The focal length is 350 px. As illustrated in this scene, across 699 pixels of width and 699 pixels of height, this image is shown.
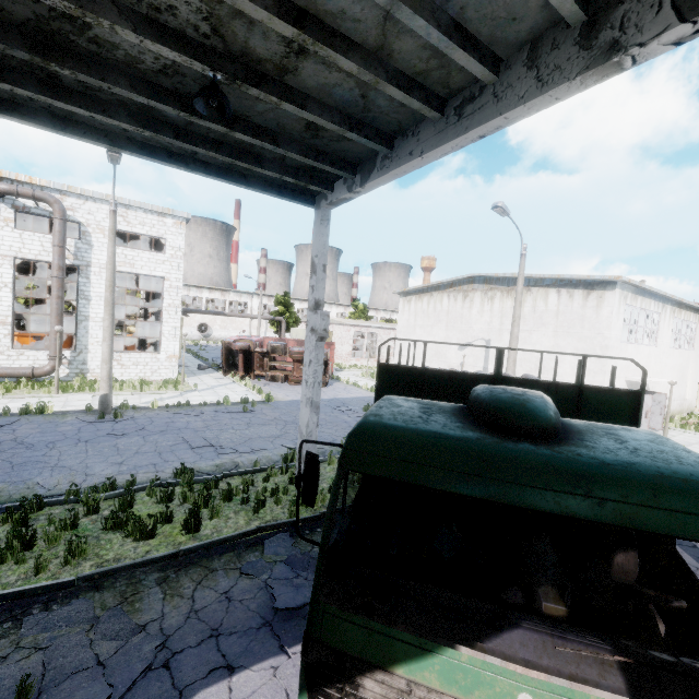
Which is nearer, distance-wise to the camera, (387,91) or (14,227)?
(387,91)

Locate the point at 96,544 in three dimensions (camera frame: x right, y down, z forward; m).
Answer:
(-4.81, 3.71, 6.65)

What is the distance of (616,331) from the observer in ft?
59.7

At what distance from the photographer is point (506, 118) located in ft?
16.2

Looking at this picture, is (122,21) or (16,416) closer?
(122,21)

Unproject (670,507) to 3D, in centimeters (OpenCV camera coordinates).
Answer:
(205, 101, 224)

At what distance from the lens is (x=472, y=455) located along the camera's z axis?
2.61 metres

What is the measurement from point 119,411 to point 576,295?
23685 millimetres

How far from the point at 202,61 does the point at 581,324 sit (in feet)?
67.1

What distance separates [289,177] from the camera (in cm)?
805

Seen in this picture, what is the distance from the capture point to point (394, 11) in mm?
4020

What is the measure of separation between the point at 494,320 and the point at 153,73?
22.1 meters

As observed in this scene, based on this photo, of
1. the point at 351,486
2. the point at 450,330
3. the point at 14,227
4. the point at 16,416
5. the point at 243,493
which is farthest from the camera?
the point at 450,330

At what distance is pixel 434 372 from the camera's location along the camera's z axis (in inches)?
194

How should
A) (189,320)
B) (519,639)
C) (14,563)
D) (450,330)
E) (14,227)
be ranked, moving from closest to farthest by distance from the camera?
(519,639) < (14,563) < (14,227) < (450,330) < (189,320)

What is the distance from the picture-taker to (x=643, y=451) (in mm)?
2697

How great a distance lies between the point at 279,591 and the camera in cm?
576

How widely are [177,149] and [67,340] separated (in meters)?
21.9

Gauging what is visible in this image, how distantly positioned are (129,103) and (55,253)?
17992mm

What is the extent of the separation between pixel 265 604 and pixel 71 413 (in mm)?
13838

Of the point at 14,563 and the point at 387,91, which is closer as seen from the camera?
the point at 387,91

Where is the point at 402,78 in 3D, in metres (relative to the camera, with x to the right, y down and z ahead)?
(0.79, -4.06, 5.23)

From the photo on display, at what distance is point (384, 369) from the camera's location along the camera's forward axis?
16.8 ft
